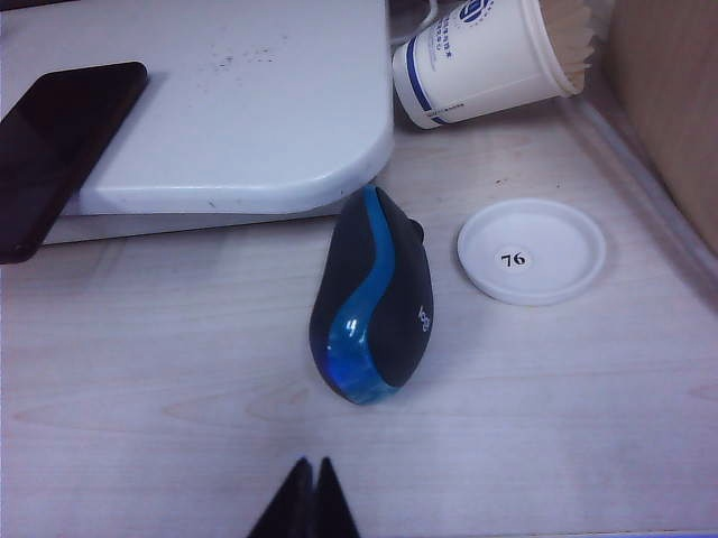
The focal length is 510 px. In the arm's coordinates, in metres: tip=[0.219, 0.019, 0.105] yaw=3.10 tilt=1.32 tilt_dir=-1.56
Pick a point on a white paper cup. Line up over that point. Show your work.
White paper cup: at (485, 61)
Where the gripper would land: below the picture
Error right in the picture ≈ 0.062 m
Error up in the picture ≈ 0.228 m
Picture right, in the arm's axes = (cos(yaw), sin(yaw)) = (cos(3.10), sin(3.10)) = (-0.999, 0.042)
Picture up, in the arm's axes = (-sin(yaw), cos(yaw)) = (-0.042, -0.999)
Move = error right × picture right + error up × picture up = 0.062 × (-0.999, 0.042) + 0.228 × (-0.042, -0.999) = (-0.072, -0.225) m
Target = tip + move = (0.219, 0.019) + (-0.072, -0.225) = (0.147, -0.206) m
Distance to move = √((-0.072)² + (-0.225)²) = 0.236 m
Already lined up (within 0.02 m)? 0.236 ≥ 0.02, so no
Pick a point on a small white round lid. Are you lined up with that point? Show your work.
Small white round lid: at (530, 251)
Where the gripper would land: below the picture
Error right in the picture ≈ 0.071 m
Error up in the picture ≈ 0.143 m
Picture right, in the arm's axes = (cos(yaw), sin(yaw)) = (cos(3.10), sin(3.10)) = (-0.999, 0.042)
Picture up, in the arm's axes = (-sin(yaw), cos(yaw)) = (-0.042, -0.999)
Move = error right × picture right + error up × picture up = 0.071 × (-0.999, 0.042) + 0.143 × (-0.042, -0.999) = (-0.077, -0.140) m
Target = tip + move = (0.219, 0.019) + (-0.077, -0.140) = (0.142, -0.121) m
Distance to move = √((-0.077)² + (-0.140)²) = 0.160 m
Lined up (within 0.02 m)? 0.160 ≥ 0.02, so no
